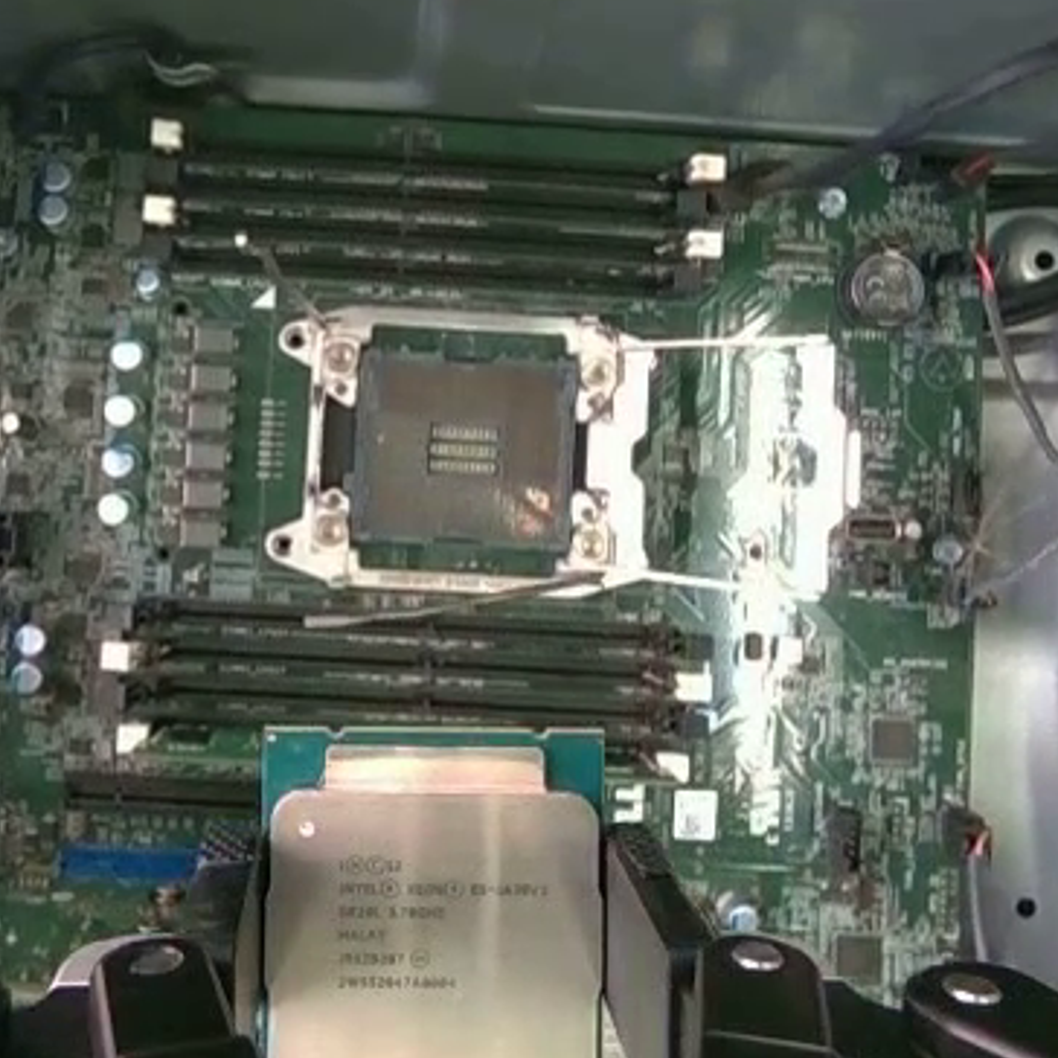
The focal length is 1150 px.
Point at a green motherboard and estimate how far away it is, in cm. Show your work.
Location: (108, 268)
Opposite edges: (13, 546), (963, 580)
Apparent size = √((963 - 13)² + (580 - 546)²) = 951 px
True size ≈ 25.7 cm
Depth = focal length × true size / apparent size = 1150 × 25.7 / 951 = 31.1 cm
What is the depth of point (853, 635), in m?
0.313
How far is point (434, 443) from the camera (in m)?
0.311
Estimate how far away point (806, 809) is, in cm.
31.0
